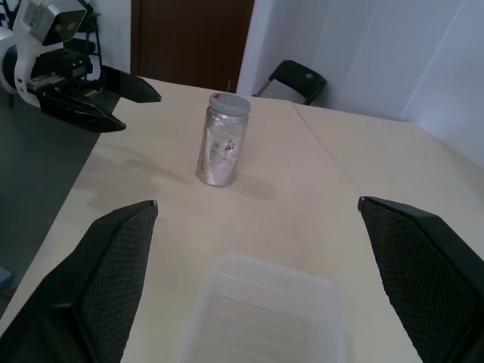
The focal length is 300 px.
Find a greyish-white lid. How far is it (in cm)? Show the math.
Pixel: (231, 105)
Opposite edges: (209, 98), (249, 110)
Apparent size = √((249 − 209)² + (110 − 98)²) = 42 px
Real size ≈ 4.7 cm
Depth = focal length × real size / apparent size = 300 × 4.7 / 42 = 33.6 cm
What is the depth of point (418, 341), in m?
0.070
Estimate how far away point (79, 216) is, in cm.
29.4
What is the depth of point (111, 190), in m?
0.337
